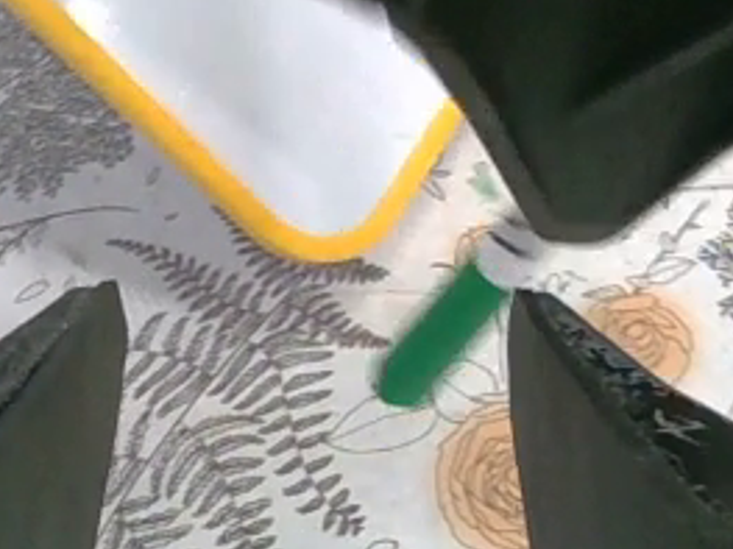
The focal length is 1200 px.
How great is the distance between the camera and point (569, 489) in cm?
11.6

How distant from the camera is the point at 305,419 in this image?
275 mm

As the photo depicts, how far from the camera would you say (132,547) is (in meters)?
0.26

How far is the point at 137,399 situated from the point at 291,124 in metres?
0.07

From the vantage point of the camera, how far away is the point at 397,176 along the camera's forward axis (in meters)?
0.28

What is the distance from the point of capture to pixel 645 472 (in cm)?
8.9

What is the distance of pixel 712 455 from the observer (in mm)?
94

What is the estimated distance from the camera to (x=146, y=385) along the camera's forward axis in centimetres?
28.2

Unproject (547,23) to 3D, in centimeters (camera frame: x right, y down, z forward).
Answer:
(1.9, -2.7, 12.9)

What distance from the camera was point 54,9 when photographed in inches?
9.09

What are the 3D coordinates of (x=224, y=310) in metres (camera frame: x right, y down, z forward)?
(-0.035, 0.008, 0.292)

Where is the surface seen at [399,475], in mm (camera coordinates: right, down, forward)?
(7, 43, 266)

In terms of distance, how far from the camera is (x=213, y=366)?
28.4 centimetres
